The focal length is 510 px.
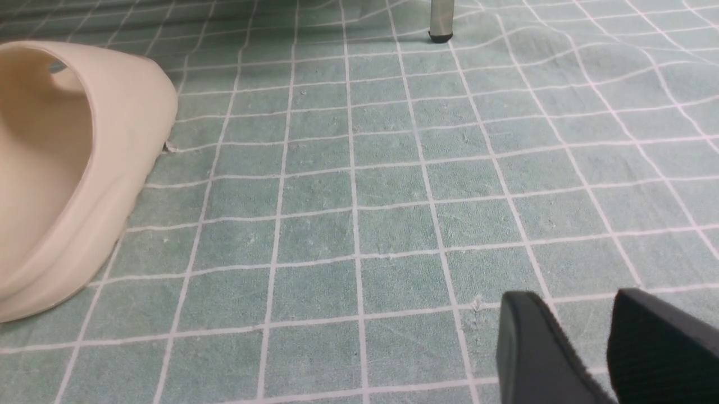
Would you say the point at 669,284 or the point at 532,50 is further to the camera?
the point at 532,50

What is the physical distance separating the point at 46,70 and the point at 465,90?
1.009ft

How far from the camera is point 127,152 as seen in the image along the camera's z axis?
311 mm

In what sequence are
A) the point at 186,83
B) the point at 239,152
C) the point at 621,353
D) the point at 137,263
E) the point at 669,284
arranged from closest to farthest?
the point at 621,353, the point at 669,284, the point at 137,263, the point at 239,152, the point at 186,83

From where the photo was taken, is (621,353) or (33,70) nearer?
(621,353)

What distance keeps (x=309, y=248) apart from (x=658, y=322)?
228mm

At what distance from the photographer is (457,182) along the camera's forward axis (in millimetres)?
337

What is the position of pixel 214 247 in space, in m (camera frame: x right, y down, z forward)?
(-0.097, 0.023, 0.317)

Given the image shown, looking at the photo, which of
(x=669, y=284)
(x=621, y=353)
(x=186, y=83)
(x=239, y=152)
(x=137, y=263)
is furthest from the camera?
(x=186, y=83)

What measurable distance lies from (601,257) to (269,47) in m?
0.39

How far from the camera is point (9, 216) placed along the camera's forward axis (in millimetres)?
319

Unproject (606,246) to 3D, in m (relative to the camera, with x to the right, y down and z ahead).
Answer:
(0.131, 0.019, 0.283)

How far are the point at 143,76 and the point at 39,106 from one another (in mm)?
74

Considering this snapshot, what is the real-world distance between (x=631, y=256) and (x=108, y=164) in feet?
0.96

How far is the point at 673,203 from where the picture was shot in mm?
300

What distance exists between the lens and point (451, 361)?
242mm

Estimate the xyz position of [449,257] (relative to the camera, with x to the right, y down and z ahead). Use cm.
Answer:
(4.5, 2.6, 29.0)

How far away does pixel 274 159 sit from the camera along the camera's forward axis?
0.38 m

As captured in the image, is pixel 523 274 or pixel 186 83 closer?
pixel 523 274

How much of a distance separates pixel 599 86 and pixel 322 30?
28.4 centimetres

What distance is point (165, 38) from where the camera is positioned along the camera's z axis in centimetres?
57.4

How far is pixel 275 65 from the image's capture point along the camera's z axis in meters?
0.49

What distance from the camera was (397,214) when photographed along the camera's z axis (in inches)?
12.60
